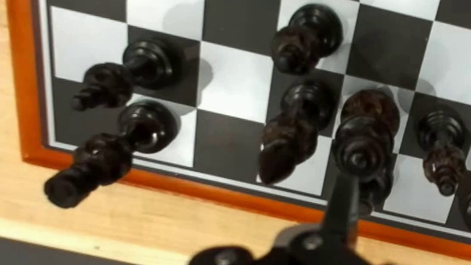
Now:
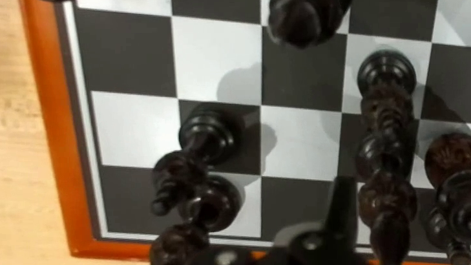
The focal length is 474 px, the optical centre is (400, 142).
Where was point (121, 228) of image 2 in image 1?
[65, 139]
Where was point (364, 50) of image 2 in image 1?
[298, 2]
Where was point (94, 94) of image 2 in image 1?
[53, 9]
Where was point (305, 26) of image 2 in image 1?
out of view
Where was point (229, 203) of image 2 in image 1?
[164, 130]
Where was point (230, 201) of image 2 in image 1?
[166, 128]
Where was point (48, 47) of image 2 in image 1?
out of view
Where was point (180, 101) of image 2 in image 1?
[129, 27]
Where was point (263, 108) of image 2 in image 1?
[203, 43]
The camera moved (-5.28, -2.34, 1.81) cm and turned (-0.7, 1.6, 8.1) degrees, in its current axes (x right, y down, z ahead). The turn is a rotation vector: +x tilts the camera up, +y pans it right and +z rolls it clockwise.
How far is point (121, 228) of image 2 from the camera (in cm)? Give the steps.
In image 1: (65, 139)
Lens distortion: small
With the camera's turn undone = (65, 139) rotated by (0.7, -1.6, -8.1) degrees = (48, 182)
Disparity in x = 48 - 121 = -73 px
Pixels from centre = 48 - 400 = -352 px
Depth = (focal length * move right - pixels from centre * move ahead) / disparity = (474 * (-5.28) - (-352) * 1.81) / (-73) = (-2502.72 - (-637.12)) / (-73) = -1865.6 / (-73) = 25.6 cm
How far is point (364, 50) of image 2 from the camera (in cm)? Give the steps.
In image 1: (298, 2)
Lens distortion: small
With the camera's turn undone = (298, 2) rotated by (0.7, -1.6, -8.1) degrees = (264, 12)
Disparity in x = 264 - 364 = -100 px
Pixels from centre = 264 - 400 = -136 px
Depth = (focal length * move right - pixels from centre * move ahead) / disparity = (474 * (-5.28) - (-136) * 1.81) / (-100) = (-2502.72 - (-246.16)) / (-100) = -2256.56 / (-100) = 22.6 cm
